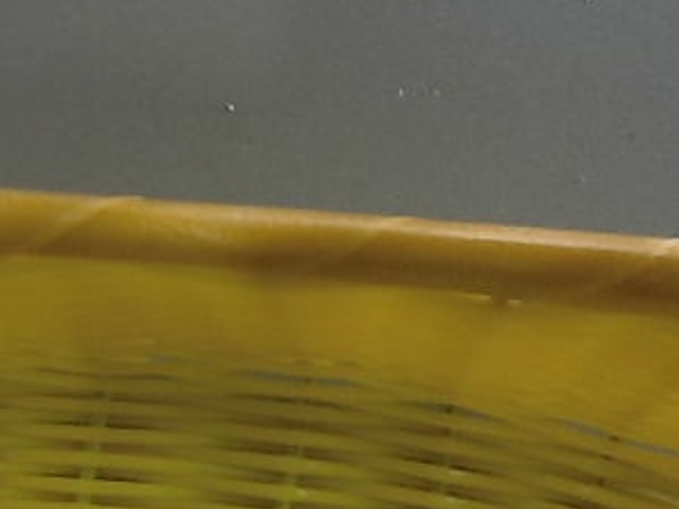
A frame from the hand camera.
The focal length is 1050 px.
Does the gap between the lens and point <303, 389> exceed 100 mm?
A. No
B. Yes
B.
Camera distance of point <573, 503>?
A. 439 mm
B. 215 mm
B.
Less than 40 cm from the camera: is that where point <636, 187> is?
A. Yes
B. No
A.
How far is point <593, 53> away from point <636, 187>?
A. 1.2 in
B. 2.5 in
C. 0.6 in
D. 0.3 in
A.
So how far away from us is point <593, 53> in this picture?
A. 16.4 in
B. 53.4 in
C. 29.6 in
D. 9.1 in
D.
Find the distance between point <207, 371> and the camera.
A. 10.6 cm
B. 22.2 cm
B.
